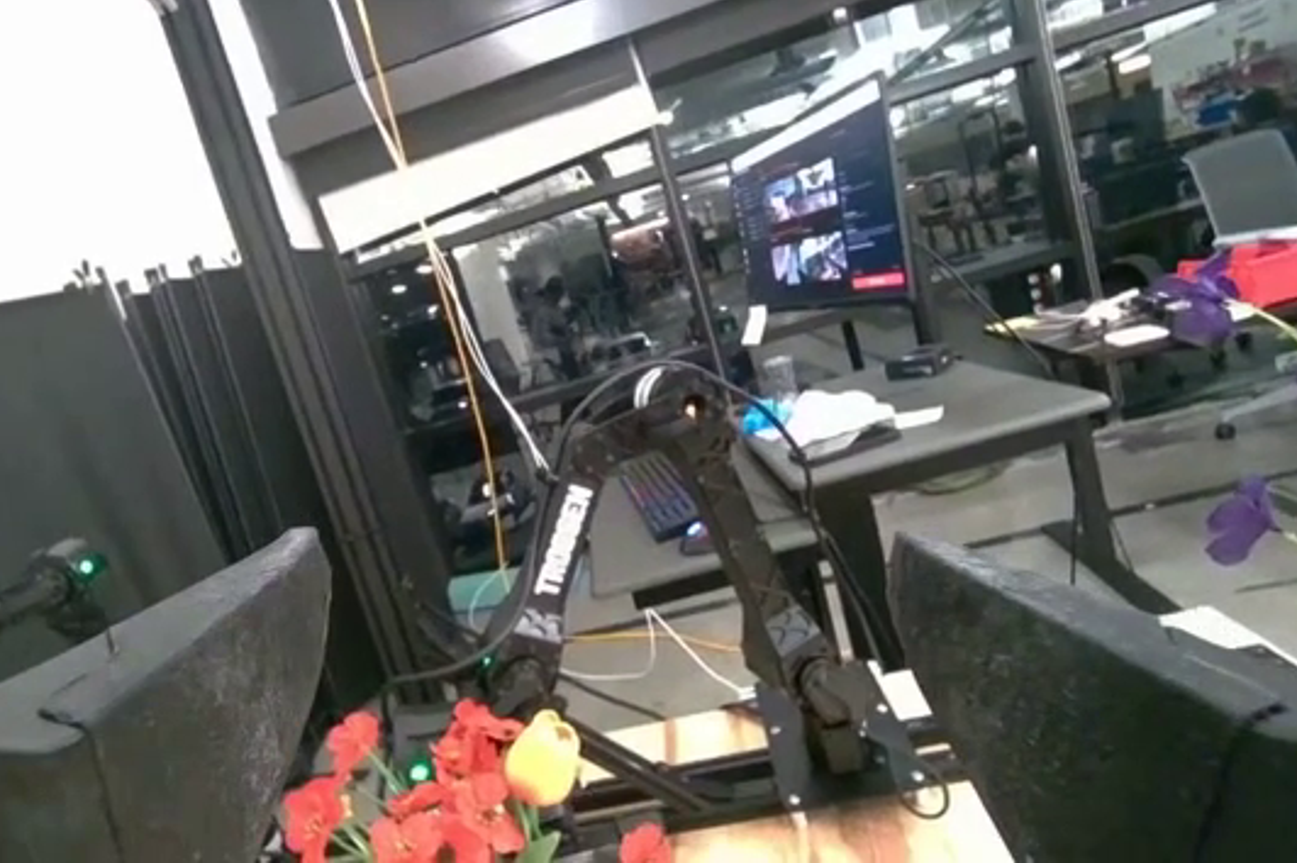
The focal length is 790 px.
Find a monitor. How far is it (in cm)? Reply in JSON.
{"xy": [817, 196], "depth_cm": 126.3}
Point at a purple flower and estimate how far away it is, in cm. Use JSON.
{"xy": [1242, 520], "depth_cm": 28.7}
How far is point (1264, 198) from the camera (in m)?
2.82
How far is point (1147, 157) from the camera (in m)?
3.30
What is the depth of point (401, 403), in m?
3.64
